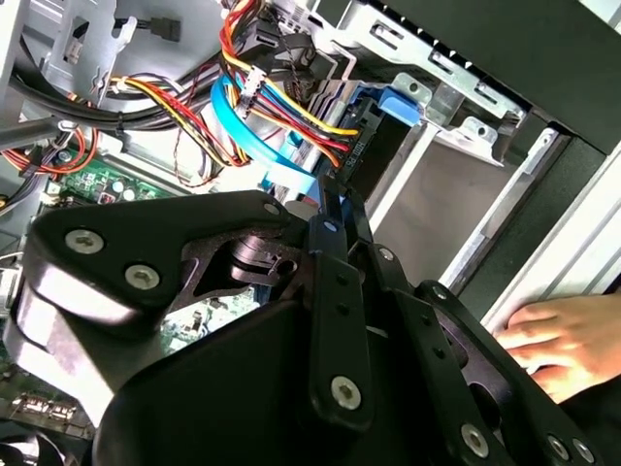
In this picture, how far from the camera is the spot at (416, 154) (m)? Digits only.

0.167

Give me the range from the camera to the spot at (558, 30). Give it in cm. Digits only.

13.7

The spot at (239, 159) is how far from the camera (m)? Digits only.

0.262

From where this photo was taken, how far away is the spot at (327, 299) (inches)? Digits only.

3.3

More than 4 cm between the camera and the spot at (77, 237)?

yes

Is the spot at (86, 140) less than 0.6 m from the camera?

yes

